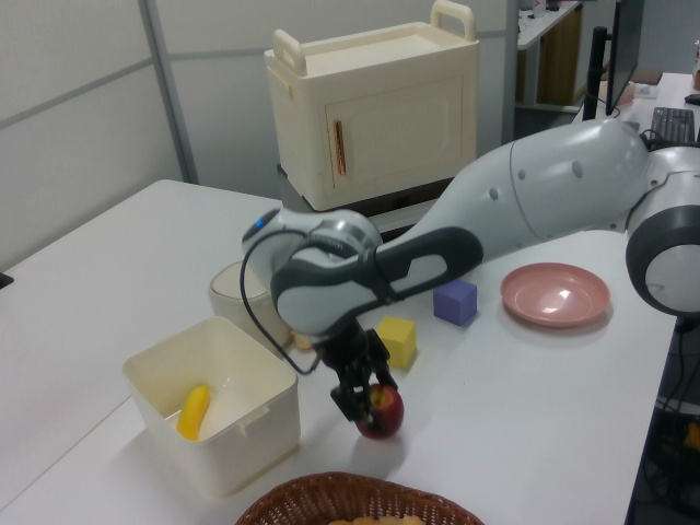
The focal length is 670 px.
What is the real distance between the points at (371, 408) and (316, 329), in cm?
23.7
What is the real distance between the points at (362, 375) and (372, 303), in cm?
24.3
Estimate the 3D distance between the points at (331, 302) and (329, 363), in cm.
21.6
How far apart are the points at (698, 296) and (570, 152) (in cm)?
16.8
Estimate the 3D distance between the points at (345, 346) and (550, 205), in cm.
37.6
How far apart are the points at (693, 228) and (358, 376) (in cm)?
50.7
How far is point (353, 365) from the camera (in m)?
0.935
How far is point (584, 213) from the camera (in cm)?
63.1
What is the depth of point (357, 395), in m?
0.943
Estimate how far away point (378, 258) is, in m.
0.692
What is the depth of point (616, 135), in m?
0.610
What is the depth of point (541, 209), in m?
0.638
